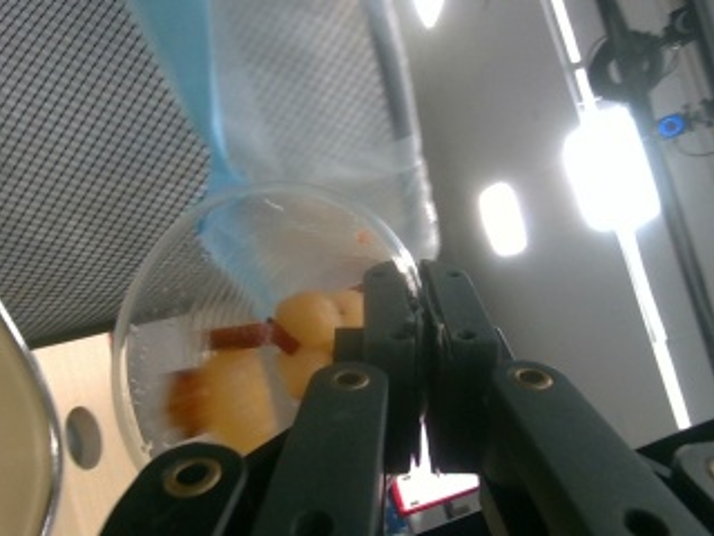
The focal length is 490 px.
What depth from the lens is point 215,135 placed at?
152 mm

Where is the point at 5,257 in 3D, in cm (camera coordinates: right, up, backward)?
(-14.7, 0.4, -20.3)

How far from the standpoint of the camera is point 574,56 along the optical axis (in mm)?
2260

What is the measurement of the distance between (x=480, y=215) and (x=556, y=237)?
45.4 centimetres

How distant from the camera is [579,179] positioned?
2.497 m

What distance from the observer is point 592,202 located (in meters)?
2.480

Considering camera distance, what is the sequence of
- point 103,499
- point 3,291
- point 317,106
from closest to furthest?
point 317,106
point 3,291
point 103,499

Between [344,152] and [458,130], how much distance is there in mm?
2854

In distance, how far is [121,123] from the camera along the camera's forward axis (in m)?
0.186

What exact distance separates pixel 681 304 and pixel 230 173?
260.5cm

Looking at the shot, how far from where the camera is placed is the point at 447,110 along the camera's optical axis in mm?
2858

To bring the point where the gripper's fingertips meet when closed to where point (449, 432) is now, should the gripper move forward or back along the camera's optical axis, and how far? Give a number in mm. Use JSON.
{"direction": "back", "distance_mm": 34}

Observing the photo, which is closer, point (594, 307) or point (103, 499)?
point (103, 499)

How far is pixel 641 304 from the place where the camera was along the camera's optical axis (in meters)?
2.372

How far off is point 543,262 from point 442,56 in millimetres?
1313

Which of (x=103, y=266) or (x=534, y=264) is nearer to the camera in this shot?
(x=103, y=266)

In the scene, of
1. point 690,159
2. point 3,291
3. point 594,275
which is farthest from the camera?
point 594,275

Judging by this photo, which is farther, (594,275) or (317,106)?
(594,275)

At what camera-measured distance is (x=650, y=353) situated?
7.849 feet

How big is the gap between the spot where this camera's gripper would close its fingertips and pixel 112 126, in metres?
0.140

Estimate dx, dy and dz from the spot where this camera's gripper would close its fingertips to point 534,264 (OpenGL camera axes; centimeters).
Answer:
(101.2, 2.6, -266.5)

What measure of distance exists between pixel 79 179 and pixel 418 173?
132mm

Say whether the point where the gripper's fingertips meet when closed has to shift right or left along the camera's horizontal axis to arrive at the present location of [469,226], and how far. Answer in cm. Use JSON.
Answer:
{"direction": "right", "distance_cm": 66.4}

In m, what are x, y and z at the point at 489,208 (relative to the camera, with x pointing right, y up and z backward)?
(0.790, 0.352, -2.871)

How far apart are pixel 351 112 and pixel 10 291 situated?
0.566 ft

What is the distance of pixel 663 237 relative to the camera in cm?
224.8

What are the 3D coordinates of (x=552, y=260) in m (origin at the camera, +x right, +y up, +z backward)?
(1.098, 0.044, -2.705)
